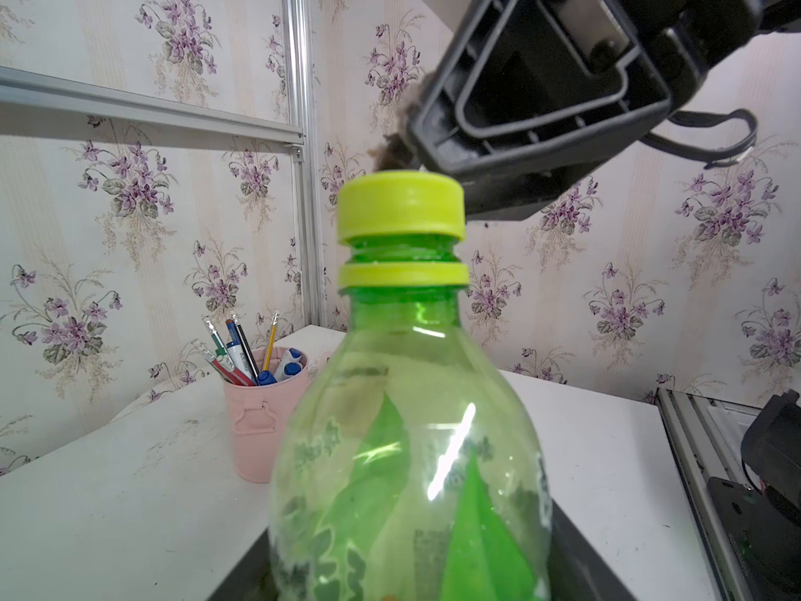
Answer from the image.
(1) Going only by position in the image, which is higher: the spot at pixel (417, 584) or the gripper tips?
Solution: The gripper tips are higher in the image.
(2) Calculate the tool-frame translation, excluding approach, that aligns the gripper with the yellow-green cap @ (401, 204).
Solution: Go 0.4cm left and 7.4cm up.
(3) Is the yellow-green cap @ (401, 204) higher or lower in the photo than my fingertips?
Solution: The yellow-green cap @ (401, 204) is higher in the photo.
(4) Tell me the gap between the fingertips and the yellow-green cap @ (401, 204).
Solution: My estimate: 7.5cm.
